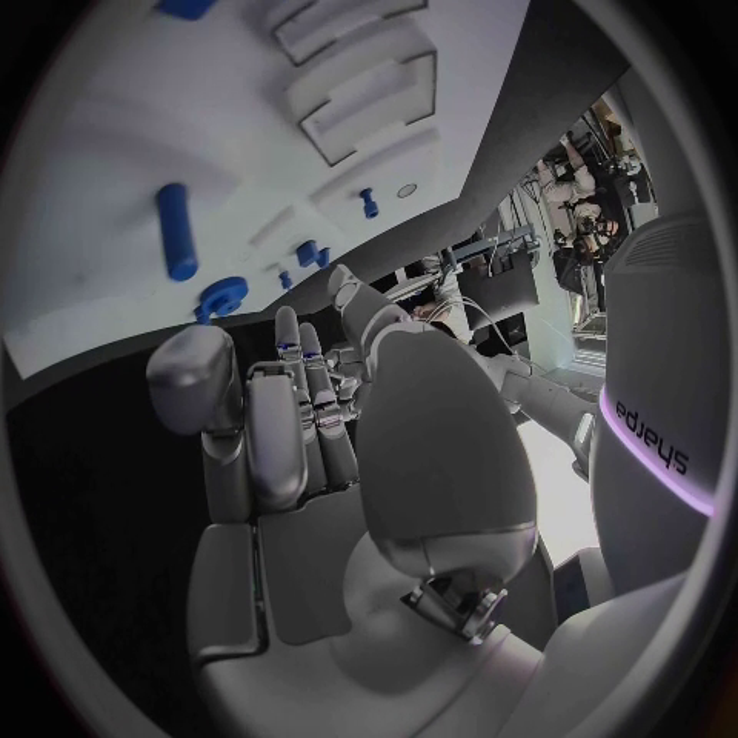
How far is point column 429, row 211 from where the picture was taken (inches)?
Approx. 11 inches.
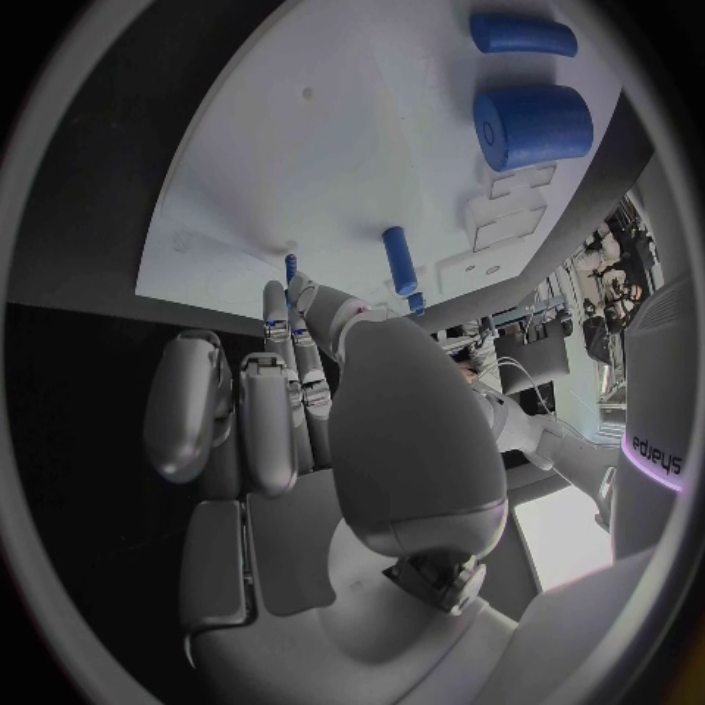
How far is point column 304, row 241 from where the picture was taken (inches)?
Approx. 6 inches.
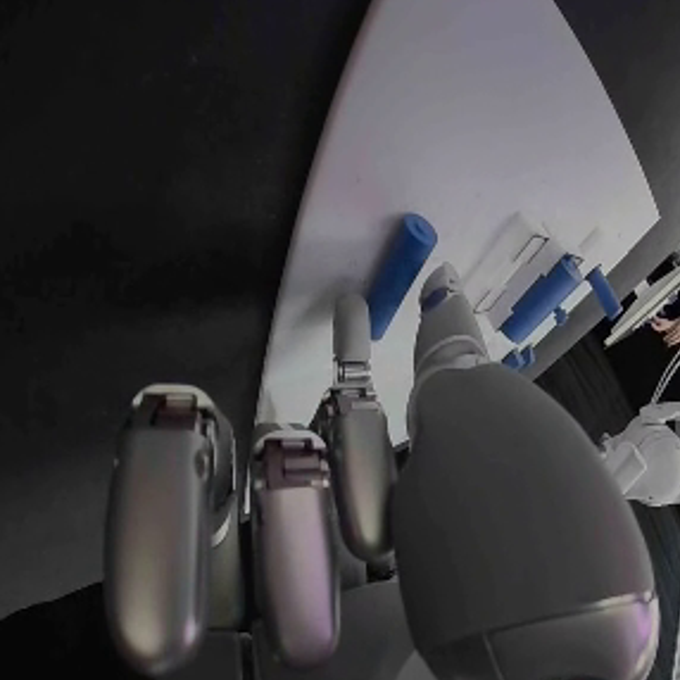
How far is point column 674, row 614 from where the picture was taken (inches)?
Approx. 38 inches.
